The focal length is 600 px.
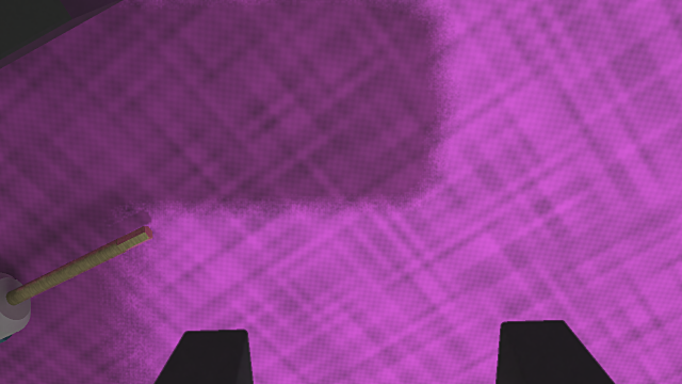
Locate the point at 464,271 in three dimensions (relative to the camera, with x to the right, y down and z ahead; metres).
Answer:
(0.040, 0.026, 0.195)

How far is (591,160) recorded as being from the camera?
178mm

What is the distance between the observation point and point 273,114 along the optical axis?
0.173 meters

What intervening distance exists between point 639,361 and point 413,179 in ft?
0.358

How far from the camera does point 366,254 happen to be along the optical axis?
0.193 meters

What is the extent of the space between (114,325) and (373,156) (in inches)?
4.28

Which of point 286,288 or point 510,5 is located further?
point 286,288

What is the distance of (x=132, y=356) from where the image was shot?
0.697ft

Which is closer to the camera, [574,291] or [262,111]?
[262,111]

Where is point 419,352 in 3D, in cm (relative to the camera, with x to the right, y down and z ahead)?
(2.8, 5.7, 21.0)

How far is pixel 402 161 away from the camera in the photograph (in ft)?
0.586

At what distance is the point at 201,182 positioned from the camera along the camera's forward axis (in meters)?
0.182

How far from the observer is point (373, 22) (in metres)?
0.161

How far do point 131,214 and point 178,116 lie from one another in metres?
0.037

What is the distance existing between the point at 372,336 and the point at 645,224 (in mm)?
96

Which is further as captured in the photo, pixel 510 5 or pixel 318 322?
pixel 318 322

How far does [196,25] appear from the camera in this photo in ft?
0.531
